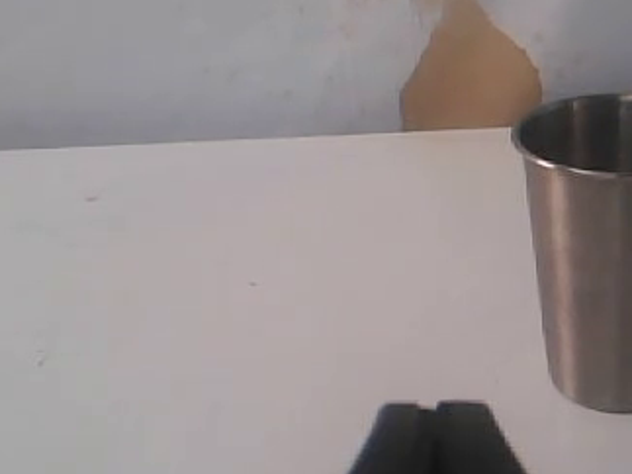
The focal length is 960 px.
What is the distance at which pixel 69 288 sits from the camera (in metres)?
0.56

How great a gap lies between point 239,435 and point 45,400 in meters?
0.10

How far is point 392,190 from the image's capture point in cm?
64.2

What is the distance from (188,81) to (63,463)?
393mm

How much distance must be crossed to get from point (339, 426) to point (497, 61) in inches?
15.37

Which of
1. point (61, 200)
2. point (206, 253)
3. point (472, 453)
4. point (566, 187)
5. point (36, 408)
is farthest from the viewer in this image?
point (61, 200)

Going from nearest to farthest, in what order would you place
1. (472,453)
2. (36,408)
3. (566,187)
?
(472,453) < (566,187) < (36,408)

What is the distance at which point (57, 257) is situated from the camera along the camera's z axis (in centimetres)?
60.0

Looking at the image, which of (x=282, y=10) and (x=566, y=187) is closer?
(x=566, y=187)

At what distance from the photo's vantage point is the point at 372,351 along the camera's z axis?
47.3 cm

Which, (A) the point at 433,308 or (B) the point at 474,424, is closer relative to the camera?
(B) the point at 474,424

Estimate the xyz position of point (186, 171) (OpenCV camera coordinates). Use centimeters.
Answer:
(-9.2, -4.7, 70.2)

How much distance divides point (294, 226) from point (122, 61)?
0.769 ft

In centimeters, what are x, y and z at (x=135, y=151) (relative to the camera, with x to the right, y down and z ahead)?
(-13.5, -6.5, 74.7)

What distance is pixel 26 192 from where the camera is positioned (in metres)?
0.69

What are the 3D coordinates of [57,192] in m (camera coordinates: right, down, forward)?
(-0.177, -0.031, 0.690)

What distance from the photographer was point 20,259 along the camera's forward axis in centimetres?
60.2

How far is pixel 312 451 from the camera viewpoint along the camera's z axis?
41.3 centimetres

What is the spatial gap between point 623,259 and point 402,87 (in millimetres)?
399

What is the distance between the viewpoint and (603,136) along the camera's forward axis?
42.4 cm

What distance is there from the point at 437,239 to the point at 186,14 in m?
0.28

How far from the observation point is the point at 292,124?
30.07 inches

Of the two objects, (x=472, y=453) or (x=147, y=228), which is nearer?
(x=472, y=453)
